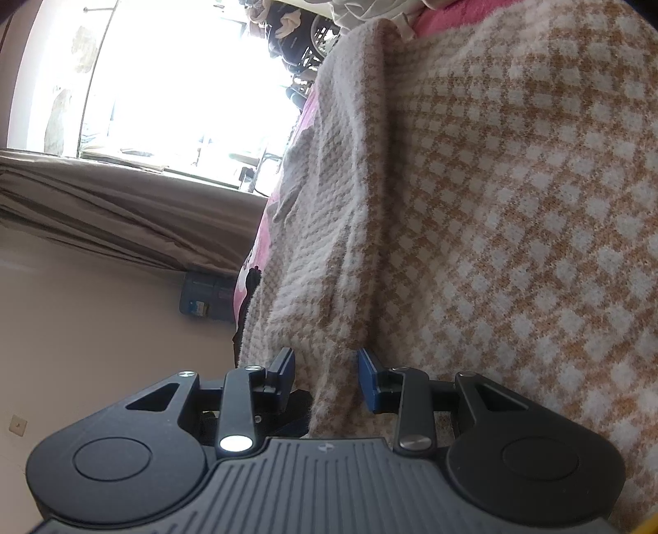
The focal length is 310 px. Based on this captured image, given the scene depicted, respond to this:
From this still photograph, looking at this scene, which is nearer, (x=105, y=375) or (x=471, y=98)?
(x=471, y=98)

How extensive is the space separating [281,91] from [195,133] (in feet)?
3.06

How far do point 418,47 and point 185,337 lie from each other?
5.269 feet

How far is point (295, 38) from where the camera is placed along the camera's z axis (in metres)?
1.40

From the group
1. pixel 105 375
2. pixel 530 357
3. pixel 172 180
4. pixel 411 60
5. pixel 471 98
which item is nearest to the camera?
pixel 530 357

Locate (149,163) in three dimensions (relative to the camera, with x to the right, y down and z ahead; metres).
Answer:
(-1.380, -0.920, 1.918)

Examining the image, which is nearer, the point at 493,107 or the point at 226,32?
the point at 493,107

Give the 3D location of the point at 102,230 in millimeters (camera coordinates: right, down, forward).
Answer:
(-1268, -296, 1342)

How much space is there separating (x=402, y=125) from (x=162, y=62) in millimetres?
3213

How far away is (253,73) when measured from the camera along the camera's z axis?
2.35 m

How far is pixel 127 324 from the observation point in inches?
52.94

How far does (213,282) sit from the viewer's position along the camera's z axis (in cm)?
156.4

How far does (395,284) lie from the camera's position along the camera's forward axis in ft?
0.59

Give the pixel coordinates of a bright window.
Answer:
(177, 82)

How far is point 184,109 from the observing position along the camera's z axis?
2383 mm

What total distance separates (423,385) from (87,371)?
5.125ft

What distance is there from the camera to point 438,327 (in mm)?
143

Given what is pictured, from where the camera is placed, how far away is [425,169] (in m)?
0.17
